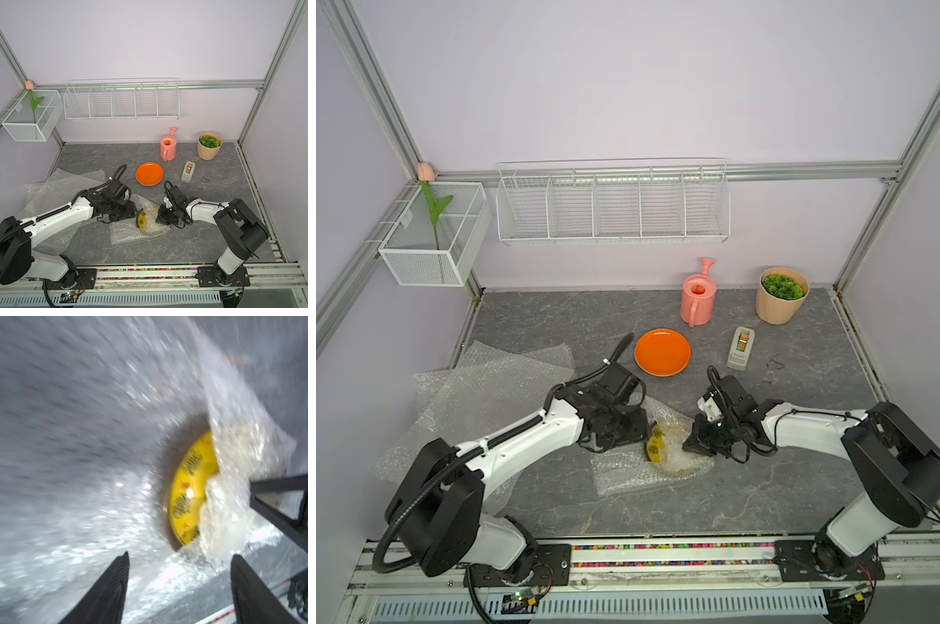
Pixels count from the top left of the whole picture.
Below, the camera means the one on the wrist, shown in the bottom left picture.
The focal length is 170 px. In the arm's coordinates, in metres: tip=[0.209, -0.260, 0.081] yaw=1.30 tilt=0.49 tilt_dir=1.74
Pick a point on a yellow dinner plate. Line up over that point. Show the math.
Yellow dinner plate: at (189, 487)
Where the gripper would land: (138, 507)
Offset right in the picture ≈ 0.046 m
Offset up in the picture ≈ 0.015 m
Picture right, in the arm's axes = (cos(yaw), sin(yaw)) = (cos(1.30), sin(1.30)) = (0.267, 0.964)
Picture up, in the arm's axes = (-sin(yaw), cos(yaw)) = (-0.964, 0.267)
Move = offset right · picture right + offset up · picture up = 0.046 · (0.267, 0.964) + 0.015 · (-0.964, 0.267) = (-0.002, 0.048) m
Goal = tip + move = (0.209, -0.260) + (-0.002, 0.048) = (0.207, -0.212) m
Distance to move = √((-0.002)² + 0.048²) = 0.048 m
Lined up already (within 0.02 m)? 0.048 ≥ 0.02, so no
